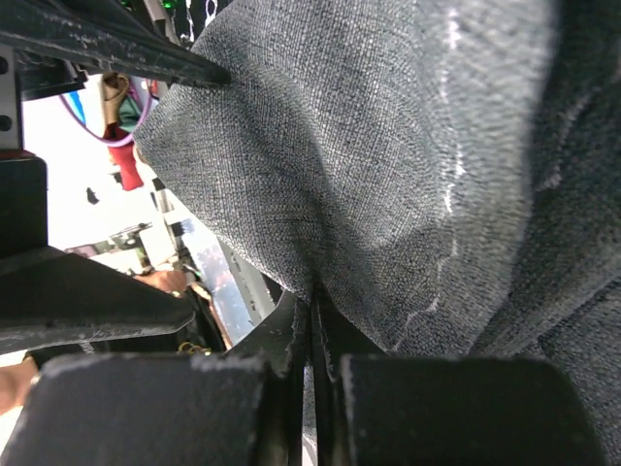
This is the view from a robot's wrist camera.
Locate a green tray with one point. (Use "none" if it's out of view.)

none

